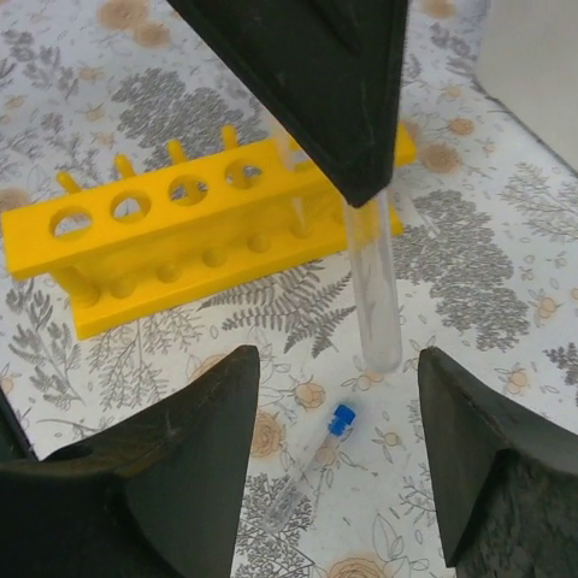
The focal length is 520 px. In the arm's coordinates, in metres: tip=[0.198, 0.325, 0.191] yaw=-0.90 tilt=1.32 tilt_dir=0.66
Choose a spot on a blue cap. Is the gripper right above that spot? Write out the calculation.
Blue cap: pixel (344, 416)
Where the gripper would land: (337, 455)
Error right in the image ≈ 0.005 m
Error up in the image ≈ 0.022 m
Image right, in the arm's axes = (cos(yaw), sin(yaw)) = (cos(-0.90), sin(-0.90)) = (0.622, -0.783)
Image up, in the arm's axes = (-sin(yaw), cos(yaw)) = (0.783, 0.622)
Move = error right × image right + error up × image up = 0.005 × (0.622, -0.783) + 0.022 × (0.783, 0.622) = (0.020, 0.010) m
New position = tip + move = (0.198, 0.325) + (0.020, 0.010) = (0.218, 0.335) m
Length of the move = √(0.020² + 0.010²) = 0.022 m
Lined up (within 0.02 m)? 0.022 ≥ 0.02, so no
